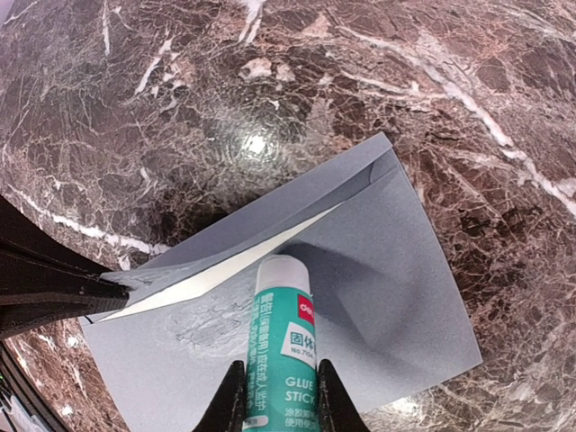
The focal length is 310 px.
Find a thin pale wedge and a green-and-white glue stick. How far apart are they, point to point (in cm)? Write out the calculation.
Thin pale wedge: at (211, 277), depth ≈ 13.8 cm
Green-and-white glue stick: at (283, 333), depth ≈ 9.1 cm
Difference across the image ≈ 3.4 cm
Depth difference = 13.8 - 9.1 = 4.7 cm
Total distance = √(difference across the image² + depth difference²) = √(3.4² + 4.7²) = 5.8 cm
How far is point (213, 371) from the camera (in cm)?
14.3
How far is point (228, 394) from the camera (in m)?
0.071
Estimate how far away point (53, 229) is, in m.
0.189
